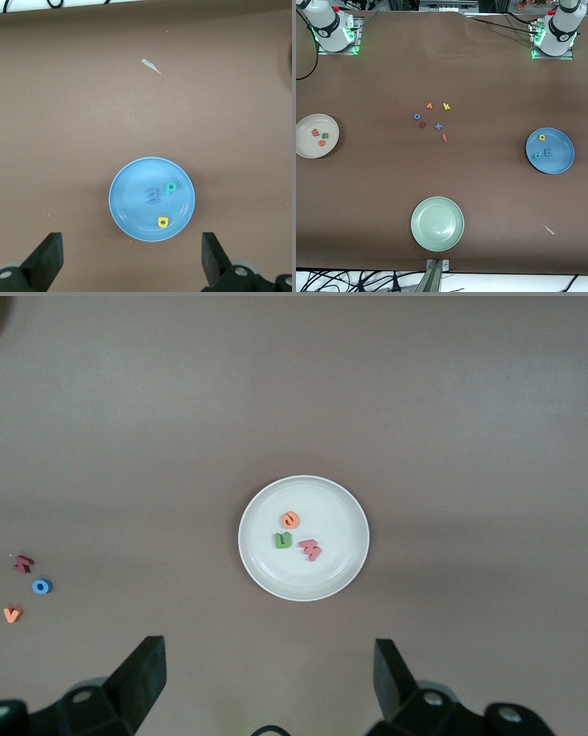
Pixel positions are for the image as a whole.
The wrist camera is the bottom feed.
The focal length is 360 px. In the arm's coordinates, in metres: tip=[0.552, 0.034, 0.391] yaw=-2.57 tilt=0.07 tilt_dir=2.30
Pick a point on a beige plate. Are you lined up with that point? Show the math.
Beige plate: at (272, 570)
Going straight down, the gripper lands at: (283, 509)
Gap right in the picture ≈ -0.020 m
Gap up in the picture ≈ -0.099 m
Picture right, in the arm's axes = (cos(yaw), sin(yaw)) = (cos(-2.57), sin(-2.57)) = (-0.841, -0.541)
Picture up, in the arm's axes = (-sin(yaw), cos(yaw)) = (0.541, -0.841)
Move = gap right × picture right + gap up × picture up = -0.020 × (-0.841, -0.541) + (-0.099) × (0.541, -0.841) = (-0.037, 0.094) m
Target = tip + move = (0.552, 0.034) + (-0.037, 0.094) = (0.515, 0.128) m
Distance to move = √((-0.037)² + 0.094²) = 0.101 m
Lined up (within 0.02 m)? 0.101 ≥ 0.02, so no
